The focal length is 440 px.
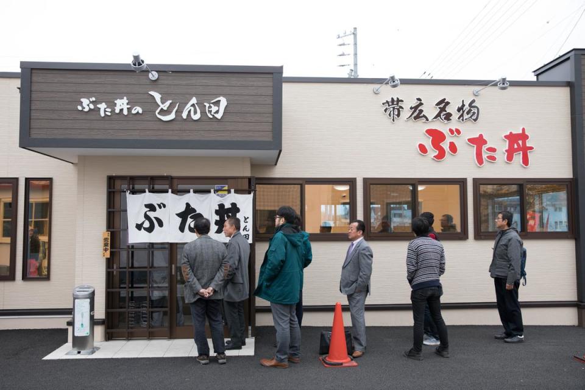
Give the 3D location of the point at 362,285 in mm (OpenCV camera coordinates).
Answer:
(963, 1249, 6066)

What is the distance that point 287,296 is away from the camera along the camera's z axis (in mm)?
5688

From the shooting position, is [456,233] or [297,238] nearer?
[297,238]

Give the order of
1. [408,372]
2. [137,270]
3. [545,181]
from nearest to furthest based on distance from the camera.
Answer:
[408,372], [137,270], [545,181]

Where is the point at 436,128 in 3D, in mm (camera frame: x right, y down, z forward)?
(2736, -1255, 8344)

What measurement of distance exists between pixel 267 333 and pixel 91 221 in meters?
3.43

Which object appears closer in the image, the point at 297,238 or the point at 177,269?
the point at 297,238

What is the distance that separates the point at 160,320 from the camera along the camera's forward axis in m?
7.12

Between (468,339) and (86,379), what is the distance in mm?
5693

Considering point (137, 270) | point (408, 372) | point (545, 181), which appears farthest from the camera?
point (545, 181)

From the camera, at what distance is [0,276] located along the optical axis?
7.88 meters

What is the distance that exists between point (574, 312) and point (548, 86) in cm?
433

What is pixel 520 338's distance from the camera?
22.8ft

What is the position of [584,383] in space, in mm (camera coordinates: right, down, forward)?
(3498, 2258, 5262)

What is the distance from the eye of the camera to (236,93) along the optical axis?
21.1 ft

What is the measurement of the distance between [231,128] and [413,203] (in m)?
3.81

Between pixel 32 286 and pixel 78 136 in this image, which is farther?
pixel 32 286

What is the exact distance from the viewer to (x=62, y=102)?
6238 millimetres

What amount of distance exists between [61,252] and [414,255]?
20.3 feet

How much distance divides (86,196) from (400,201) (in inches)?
215

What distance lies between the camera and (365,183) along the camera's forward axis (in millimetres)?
8141

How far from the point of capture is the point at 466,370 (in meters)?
5.71

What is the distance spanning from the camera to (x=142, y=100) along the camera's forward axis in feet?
20.8
